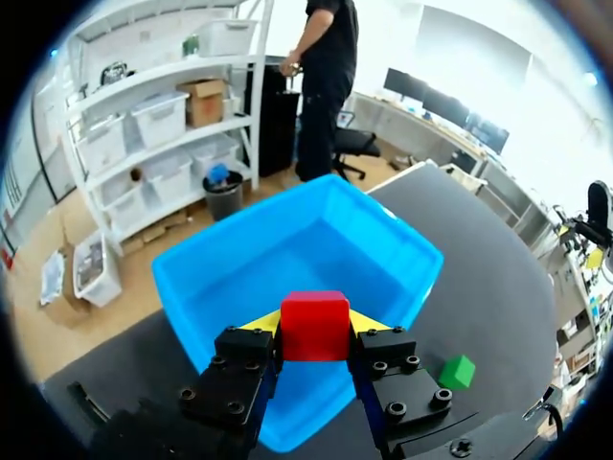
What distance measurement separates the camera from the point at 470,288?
0.25 m

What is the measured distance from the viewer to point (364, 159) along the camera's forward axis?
7.175 ft

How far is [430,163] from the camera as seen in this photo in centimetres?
58.4

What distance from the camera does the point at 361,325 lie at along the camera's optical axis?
88 mm

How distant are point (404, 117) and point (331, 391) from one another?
3.17 m

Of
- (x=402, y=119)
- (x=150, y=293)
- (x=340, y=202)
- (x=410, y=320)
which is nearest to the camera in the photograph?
(x=410, y=320)

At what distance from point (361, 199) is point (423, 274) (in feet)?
0.36

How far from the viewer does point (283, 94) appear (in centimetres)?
118.5

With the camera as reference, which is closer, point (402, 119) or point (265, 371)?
point (265, 371)

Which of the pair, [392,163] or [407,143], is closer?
[392,163]

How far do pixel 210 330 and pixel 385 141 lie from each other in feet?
10.92

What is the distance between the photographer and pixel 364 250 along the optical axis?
0.845 ft

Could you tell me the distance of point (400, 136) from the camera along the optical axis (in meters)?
2.57

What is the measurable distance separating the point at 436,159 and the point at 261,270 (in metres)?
2.97

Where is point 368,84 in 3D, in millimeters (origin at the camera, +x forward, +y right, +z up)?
(2232, 756, 2136)

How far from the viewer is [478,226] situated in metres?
0.39

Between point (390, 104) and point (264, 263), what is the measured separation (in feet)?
7.78

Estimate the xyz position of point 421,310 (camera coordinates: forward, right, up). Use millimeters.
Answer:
(217, 135, -97)

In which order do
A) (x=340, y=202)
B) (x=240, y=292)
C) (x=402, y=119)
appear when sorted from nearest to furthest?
(x=240, y=292) → (x=340, y=202) → (x=402, y=119)

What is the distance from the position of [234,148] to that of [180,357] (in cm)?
124.9

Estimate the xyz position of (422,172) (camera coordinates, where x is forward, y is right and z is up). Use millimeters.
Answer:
(509, 312, 179)

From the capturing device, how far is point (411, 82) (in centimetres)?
191.9

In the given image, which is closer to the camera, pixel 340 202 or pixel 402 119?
pixel 340 202
